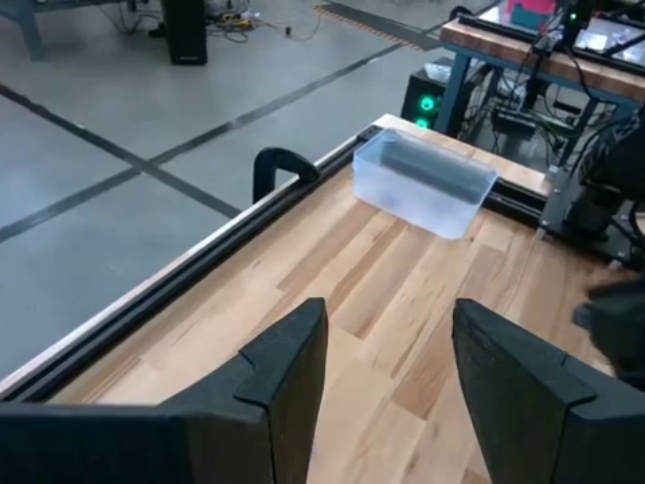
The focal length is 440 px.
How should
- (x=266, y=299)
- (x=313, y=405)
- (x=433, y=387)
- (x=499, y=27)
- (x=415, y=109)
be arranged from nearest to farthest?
(x=313, y=405), (x=433, y=387), (x=266, y=299), (x=499, y=27), (x=415, y=109)

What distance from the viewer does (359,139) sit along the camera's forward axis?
0.74 m

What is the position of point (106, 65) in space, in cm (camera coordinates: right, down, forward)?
(-143.2, -117.9, 300.5)

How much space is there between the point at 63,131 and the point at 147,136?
40.6 centimetres

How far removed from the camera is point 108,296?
155.2 centimetres

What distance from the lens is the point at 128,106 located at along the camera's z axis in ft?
8.56

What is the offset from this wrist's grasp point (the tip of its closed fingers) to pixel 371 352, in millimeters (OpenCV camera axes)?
(32, 91, 326)

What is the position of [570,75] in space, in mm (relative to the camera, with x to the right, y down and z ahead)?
(823, -552, 1382)

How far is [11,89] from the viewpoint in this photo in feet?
8.57

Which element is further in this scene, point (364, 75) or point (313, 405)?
point (364, 75)

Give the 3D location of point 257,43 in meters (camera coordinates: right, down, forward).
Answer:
(-0.535, -1.648, 3.667)

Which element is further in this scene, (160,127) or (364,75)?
(364,75)

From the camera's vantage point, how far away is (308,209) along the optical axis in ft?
1.98

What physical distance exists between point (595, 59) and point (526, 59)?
0.25m

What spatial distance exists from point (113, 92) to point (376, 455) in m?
2.92

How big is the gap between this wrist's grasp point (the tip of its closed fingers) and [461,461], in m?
0.32

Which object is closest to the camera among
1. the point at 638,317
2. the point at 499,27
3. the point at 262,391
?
the point at 262,391

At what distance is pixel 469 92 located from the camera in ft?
6.40

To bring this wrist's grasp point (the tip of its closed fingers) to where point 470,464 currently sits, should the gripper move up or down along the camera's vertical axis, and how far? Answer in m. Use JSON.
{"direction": "down", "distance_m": 0.169}

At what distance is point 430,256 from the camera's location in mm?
556

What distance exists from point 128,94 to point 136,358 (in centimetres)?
271.9

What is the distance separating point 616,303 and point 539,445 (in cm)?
31.9

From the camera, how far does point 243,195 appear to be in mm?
2081

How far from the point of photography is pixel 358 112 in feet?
9.61

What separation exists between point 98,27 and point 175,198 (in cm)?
236.8

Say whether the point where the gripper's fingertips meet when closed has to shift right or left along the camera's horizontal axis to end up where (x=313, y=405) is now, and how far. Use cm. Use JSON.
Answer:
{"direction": "left", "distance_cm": 2.0}

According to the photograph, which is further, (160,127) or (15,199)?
(160,127)
